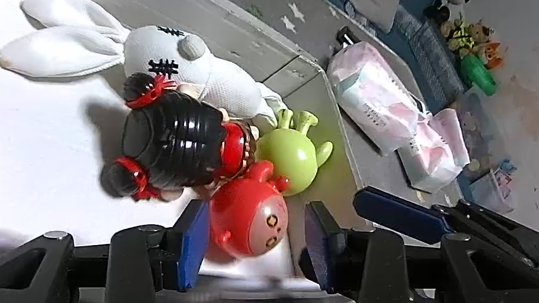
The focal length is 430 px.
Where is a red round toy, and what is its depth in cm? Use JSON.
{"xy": [250, 212], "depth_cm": 23.4}
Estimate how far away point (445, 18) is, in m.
2.367
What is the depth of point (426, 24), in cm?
237.6
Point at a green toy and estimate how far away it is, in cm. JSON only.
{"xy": [289, 157], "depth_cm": 29.7}
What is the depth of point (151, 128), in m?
0.223
